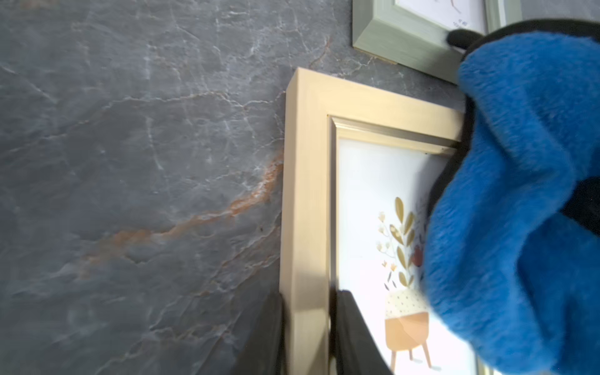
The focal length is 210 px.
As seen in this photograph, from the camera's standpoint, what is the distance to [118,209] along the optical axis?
0.083 meters

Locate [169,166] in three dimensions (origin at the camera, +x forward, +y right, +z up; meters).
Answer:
(0.090, -0.057, 0.007)

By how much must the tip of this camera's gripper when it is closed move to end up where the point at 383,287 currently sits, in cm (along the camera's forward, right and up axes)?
(1.0, 4.1, 0.2)

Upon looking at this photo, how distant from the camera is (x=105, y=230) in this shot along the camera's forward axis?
0.081 m

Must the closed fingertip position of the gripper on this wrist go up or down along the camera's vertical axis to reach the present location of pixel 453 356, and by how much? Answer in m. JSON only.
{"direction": "down", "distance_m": 0.039}

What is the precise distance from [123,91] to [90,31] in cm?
2.5

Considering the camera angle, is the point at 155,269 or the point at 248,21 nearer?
the point at 155,269

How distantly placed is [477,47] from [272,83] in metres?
0.107

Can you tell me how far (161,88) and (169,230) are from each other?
0.190 ft

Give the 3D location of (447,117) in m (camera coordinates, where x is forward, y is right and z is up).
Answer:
(0.118, 0.082, 0.035)

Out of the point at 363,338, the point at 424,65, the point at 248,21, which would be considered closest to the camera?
the point at 363,338

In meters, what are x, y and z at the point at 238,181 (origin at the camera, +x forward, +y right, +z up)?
(0.099, -0.029, 0.002)

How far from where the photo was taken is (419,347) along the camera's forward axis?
10.7 cm

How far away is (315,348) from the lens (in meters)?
0.075

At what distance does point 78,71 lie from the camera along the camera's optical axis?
83 millimetres

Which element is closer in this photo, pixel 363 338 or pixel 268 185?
pixel 363 338

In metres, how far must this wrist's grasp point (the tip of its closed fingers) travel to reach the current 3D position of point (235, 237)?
0.041

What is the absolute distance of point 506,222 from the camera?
9.0 centimetres

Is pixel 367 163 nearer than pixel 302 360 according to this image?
No

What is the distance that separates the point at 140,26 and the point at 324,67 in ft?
0.293

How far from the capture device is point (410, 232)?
0.116 m

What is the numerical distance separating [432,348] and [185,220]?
0.451 feet

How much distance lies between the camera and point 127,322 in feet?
0.262

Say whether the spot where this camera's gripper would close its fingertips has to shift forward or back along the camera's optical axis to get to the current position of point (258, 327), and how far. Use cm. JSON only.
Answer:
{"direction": "back", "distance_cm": 2.0}

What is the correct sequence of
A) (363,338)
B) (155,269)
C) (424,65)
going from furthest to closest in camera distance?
(424,65) > (155,269) > (363,338)

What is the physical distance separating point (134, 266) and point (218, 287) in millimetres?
33

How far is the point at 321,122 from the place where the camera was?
93mm
